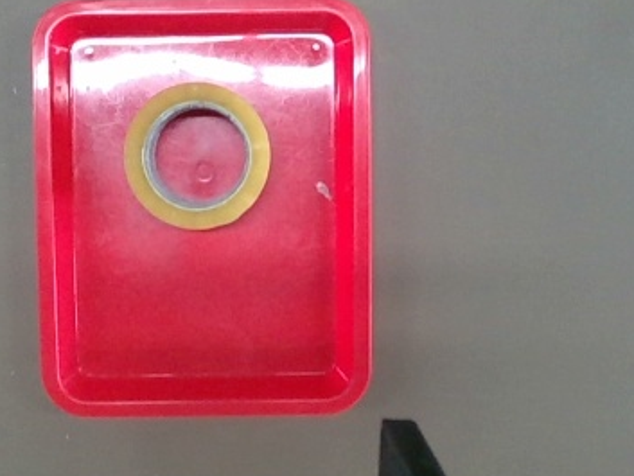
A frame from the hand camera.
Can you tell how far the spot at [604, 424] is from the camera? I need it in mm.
Approx. 639 millimetres.
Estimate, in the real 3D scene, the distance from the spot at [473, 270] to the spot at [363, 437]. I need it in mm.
Approx. 170 millimetres.
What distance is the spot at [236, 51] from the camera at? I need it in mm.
Approx. 560 millimetres.
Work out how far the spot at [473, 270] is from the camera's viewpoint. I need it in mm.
Approx. 608 millimetres.
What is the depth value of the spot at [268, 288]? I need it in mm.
Approx. 590 millimetres.
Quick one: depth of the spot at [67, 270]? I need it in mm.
Approx. 556 millimetres.
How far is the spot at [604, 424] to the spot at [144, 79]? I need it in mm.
Approx. 487 millimetres.
